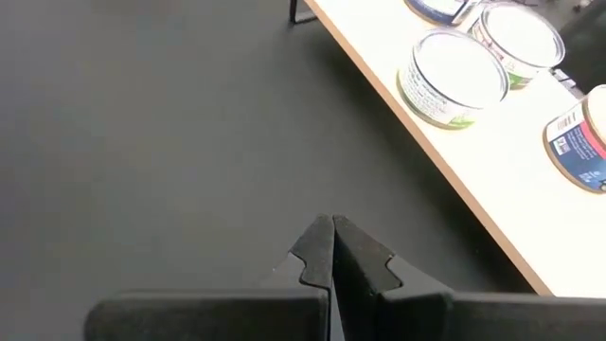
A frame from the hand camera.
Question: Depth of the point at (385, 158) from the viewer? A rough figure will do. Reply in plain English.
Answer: That's 29cm.

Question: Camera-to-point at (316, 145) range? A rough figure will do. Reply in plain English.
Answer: It's about 28cm away.

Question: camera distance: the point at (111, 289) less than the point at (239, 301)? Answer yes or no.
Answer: no

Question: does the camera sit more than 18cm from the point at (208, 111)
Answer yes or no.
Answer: yes

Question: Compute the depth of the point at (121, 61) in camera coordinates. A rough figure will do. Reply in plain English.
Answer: Close to 27cm.

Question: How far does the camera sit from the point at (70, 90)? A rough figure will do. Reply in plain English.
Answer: Looks like 25cm.

